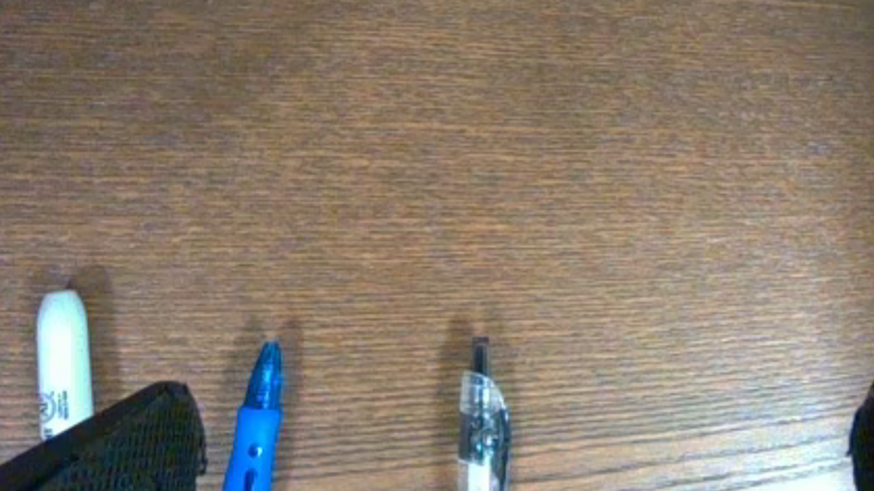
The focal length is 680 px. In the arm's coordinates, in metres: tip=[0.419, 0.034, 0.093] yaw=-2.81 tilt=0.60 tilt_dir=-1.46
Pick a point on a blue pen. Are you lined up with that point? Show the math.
Blue pen: at (248, 481)
Going straight down, the gripper lands at: (480, 337)
Error right in the image ≈ -0.059 m
Error up in the image ≈ -0.035 m
Image right, in the arm's axes = (cos(yaw), sin(yaw)) = (cos(-2.81), sin(-2.81)) = (-0.946, -0.326)
Image up, in the arm's axes = (-sin(yaw), cos(yaw)) = (0.326, -0.946)
Move = error right × image right + error up × image up = -0.059 × (-0.946, -0.326) + (-0.035) × (0.326, -0.946) = (0.044, 0.052) m
Goal = tip + move = (0.419, 0.034) + (0.044, 0.052) = (0.463, 0.086) m
Distance to move = √(0.044² + 0.052²) = 0.068 m
Lined up (within 0.02 m)? 0.068 ≥ 0.02, so no
